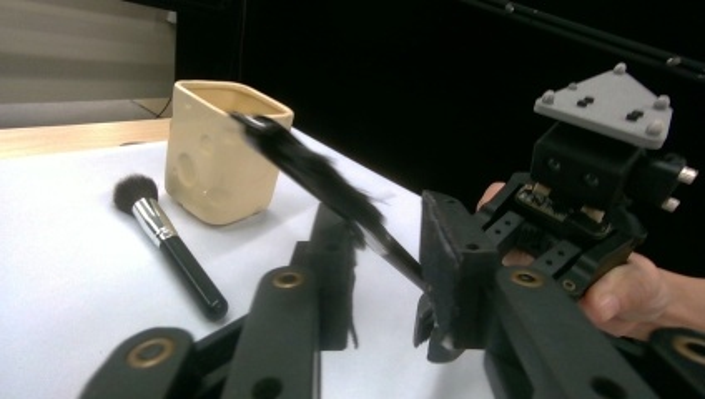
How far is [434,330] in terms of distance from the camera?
145 mm

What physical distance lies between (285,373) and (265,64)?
131.9 cm

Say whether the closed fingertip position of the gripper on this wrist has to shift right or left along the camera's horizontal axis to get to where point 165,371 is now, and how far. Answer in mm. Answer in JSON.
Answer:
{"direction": "left", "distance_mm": 37}

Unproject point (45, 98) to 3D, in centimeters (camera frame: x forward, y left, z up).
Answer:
(127.6, 109.6, 36.0)

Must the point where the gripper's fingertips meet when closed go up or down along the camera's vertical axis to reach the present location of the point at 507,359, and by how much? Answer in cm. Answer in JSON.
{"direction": "down", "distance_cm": 2.4}

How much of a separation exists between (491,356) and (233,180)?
0.874 ft

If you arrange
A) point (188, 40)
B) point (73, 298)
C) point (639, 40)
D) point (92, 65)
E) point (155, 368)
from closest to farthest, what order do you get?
1. point (155, 368)
2. point (73, 298)
3. point (639, 40)
4. point (188, 40)
5. point (92, 65)

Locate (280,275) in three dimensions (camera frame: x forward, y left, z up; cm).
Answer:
(7.3, 1.5, -1.5)

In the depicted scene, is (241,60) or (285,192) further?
(241,60)

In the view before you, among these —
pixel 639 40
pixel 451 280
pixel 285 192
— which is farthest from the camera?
pixel 639 40

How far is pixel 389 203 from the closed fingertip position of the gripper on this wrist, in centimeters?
37.9

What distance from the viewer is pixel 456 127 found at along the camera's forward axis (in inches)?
39.60

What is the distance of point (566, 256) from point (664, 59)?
923mm

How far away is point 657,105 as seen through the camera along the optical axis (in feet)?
0.54

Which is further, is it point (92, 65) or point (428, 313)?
point (92, 65)

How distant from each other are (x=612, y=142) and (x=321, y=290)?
0.16 m

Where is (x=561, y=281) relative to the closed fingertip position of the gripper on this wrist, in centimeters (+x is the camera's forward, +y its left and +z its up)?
(4.9, -8.5, -3.0)

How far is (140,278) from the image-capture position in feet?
0.83

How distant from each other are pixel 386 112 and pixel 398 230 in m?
0.71

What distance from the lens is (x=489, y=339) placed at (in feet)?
0.25

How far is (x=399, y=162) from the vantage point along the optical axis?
1.11m

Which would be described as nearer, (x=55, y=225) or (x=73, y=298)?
(x=73, y=298)

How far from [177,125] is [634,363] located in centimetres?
31.7

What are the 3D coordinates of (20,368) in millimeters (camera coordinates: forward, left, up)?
(182, 168, -85)

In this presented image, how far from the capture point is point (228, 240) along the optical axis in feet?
1.05

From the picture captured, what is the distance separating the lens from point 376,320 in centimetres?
29.5

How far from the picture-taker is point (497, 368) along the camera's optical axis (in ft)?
0.24
